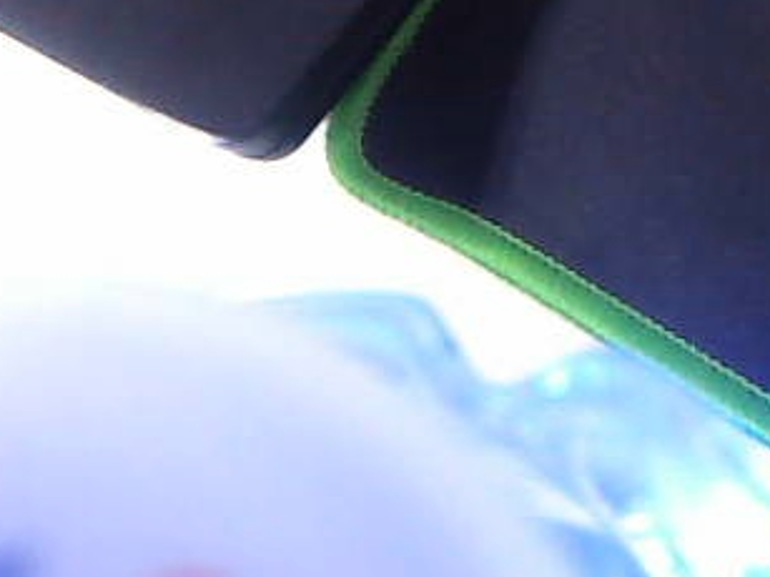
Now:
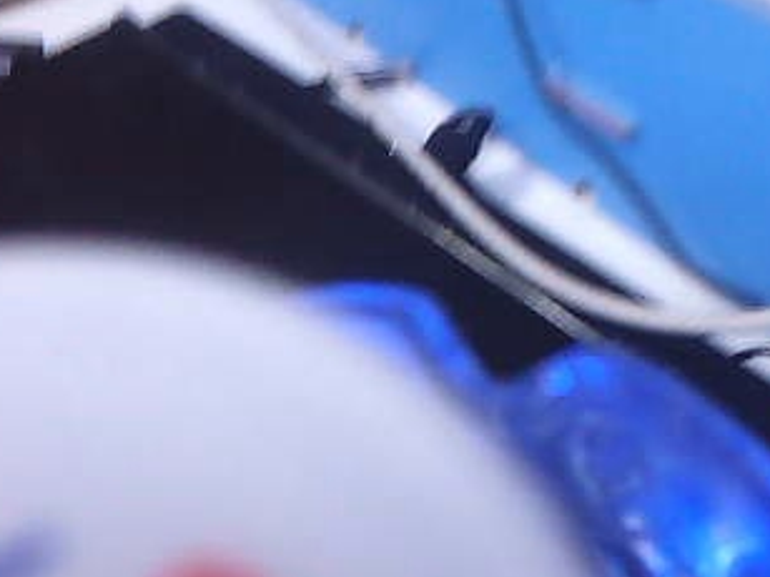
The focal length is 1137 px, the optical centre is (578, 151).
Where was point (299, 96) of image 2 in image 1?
out of view
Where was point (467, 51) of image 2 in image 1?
out of view
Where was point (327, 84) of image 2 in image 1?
out of view
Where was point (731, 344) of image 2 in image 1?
out of view
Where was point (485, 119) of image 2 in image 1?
out of view
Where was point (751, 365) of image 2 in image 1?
out of view
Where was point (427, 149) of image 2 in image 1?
out of view
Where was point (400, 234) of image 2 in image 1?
out of view
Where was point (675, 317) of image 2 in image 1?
out of view
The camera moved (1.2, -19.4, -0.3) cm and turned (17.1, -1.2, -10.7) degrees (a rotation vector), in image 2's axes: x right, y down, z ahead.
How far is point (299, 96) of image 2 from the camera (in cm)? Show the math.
Match in image 1: out of view, so can't triangulate
Depth: about 41.2 cm
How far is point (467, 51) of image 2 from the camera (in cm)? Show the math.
Match in image 1: out of view, so can't triangulate
Depth: about 42.1 cm
